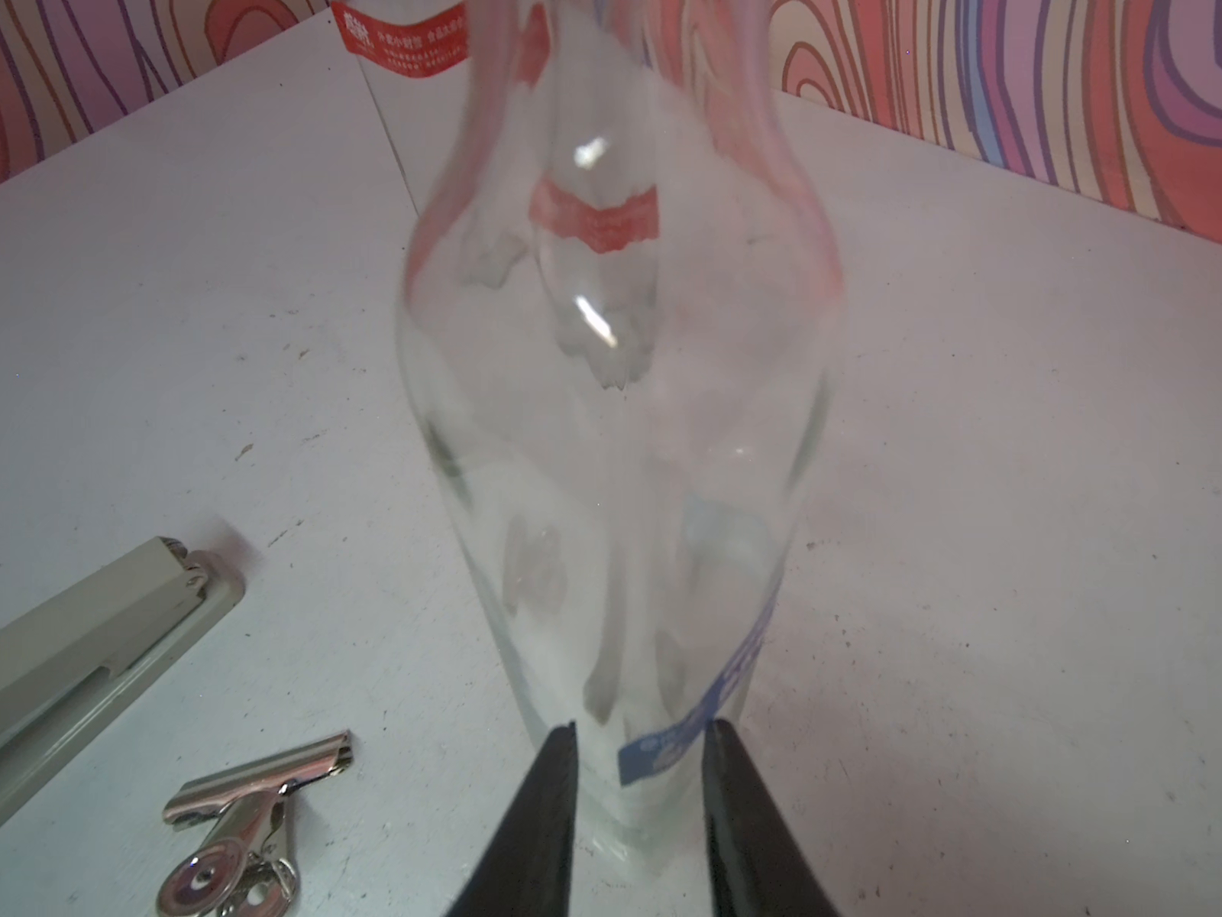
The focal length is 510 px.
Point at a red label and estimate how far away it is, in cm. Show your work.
Position in the image: (422, 49)
Opposite edges: (342, 37), (467, 42)
Span in pixels = √((467 − 342)² + (42 − 37)²) = 125 px
Physical span ≈ 5.8 cm
Depth = focal length × physical span ÷ span in pixels = 510 × 5.8 ÷ 125 = 23.7 cm
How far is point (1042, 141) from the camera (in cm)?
41.4
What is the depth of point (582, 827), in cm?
20.2
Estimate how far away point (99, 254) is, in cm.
34.5
